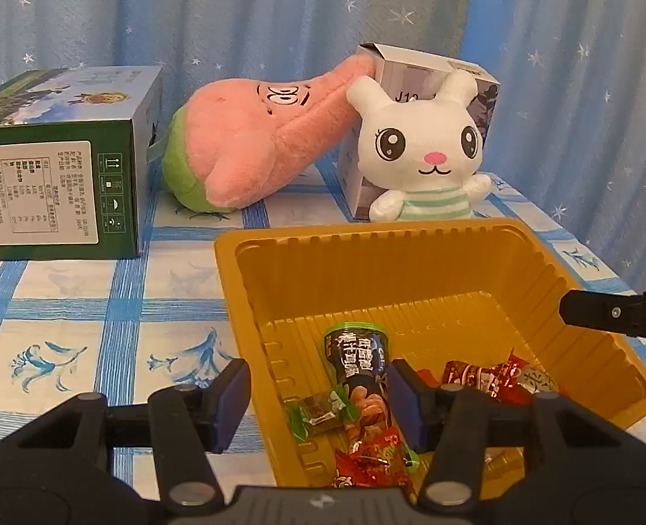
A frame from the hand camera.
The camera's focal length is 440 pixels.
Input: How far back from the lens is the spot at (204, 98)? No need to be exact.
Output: 42 cm
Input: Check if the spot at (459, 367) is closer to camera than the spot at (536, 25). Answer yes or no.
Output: yes
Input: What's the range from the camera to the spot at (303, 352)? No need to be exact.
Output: 30 cm
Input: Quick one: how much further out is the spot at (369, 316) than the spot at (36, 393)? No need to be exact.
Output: 11 cm
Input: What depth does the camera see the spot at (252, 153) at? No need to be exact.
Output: 38 cm
